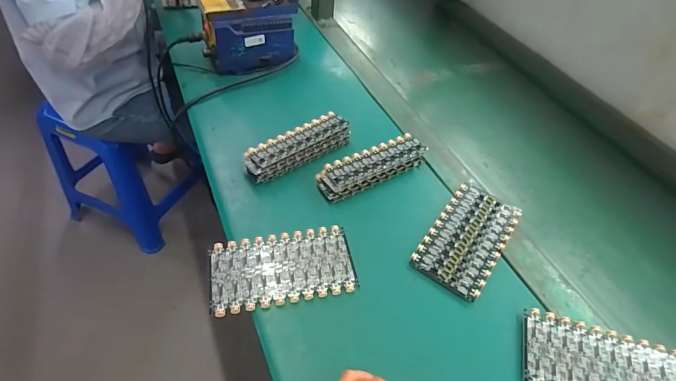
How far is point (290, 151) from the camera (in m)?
0.545
